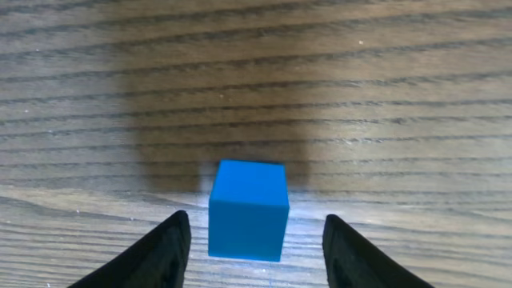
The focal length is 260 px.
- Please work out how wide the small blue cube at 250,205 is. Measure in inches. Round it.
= 1
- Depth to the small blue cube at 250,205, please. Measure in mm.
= 82
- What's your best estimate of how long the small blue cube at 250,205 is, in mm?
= 35
